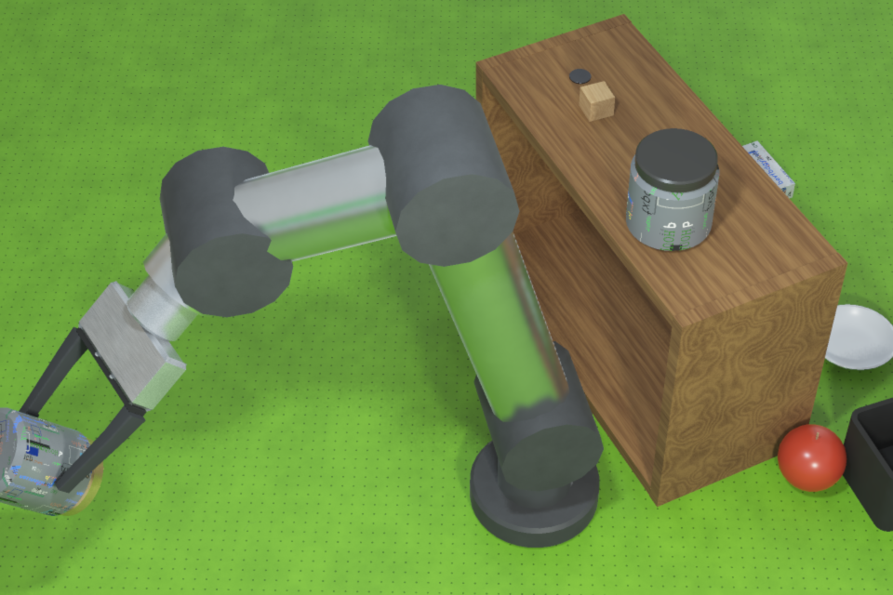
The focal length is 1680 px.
[request] Looking at this photo, what's the depth of the spot at (850,260)?
[1] 1.45 meters
[2] 2.10 meters
[reply] 2
[request] Please report the distance between the lens and the jar seen at (41,465).
[1] 1.57 meters
[2] 0.34 meters
[3] 0.73 meters
[reply] 1
[request] Depth to the block seen at (596,101), please.
[1] 1.81 meters
[2] 3.73 meters
[reply] 1
[request] What is the depth value of the coin seen at (579,76)?
[1] 0.53 meters
[2] 1.88 meters
[3] 1.00 meters
[reply] 2
